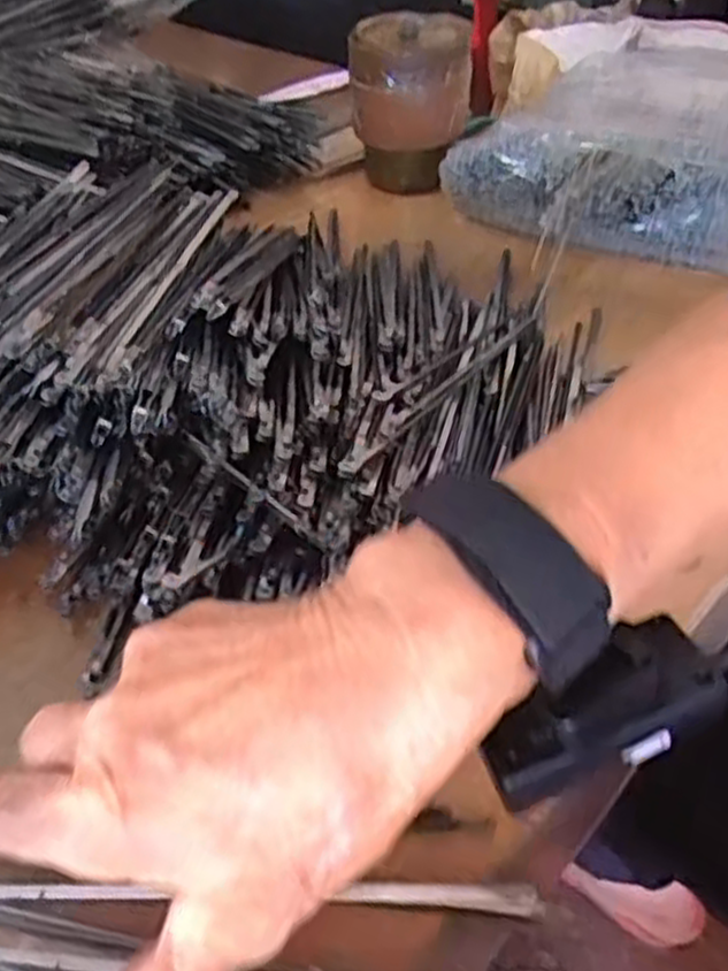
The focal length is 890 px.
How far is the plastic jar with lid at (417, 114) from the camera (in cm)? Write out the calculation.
Opposite edges: (410, 11), (410, 195)
Actual span ≈ 13.5 cm
Apparent span = 195 − 11 = 184 px
Depth = focal length × actual span ÷ apparent span = 890 × 13.5 ÷ 184 = 65.3 cm
